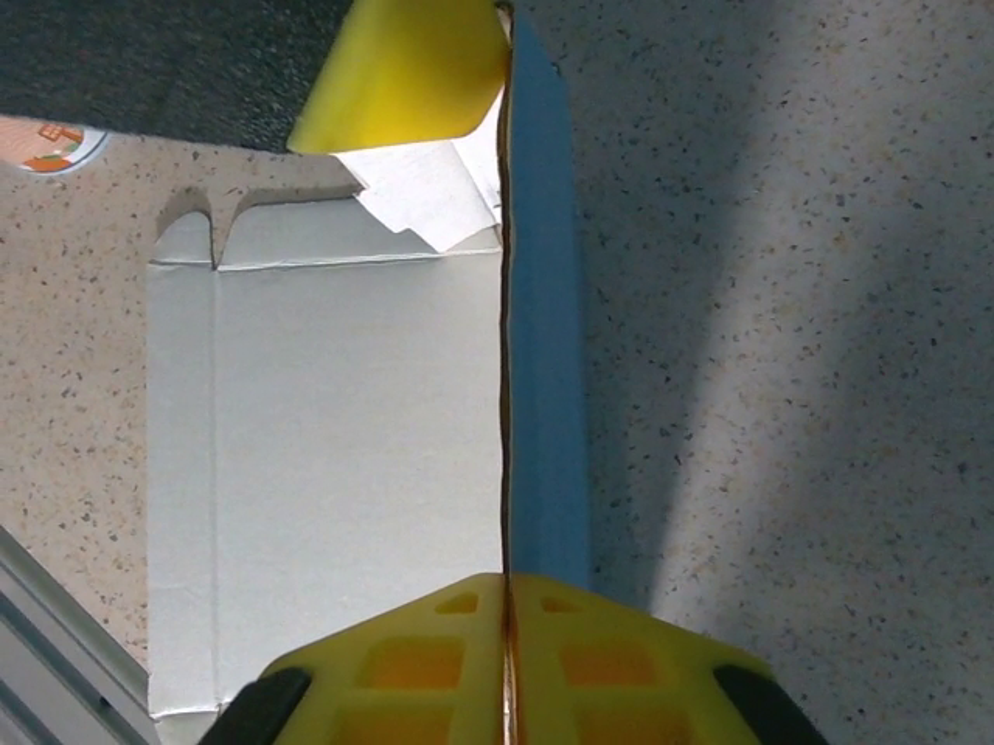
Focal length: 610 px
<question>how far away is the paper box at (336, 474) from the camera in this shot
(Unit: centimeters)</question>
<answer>26.0cm</answer>
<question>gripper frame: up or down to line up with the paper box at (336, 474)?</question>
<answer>Down</answer>
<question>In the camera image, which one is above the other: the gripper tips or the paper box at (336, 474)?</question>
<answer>The paper box at (336, 474)</answer>
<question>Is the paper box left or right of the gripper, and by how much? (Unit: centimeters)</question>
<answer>Left: 7.2cm</answer>
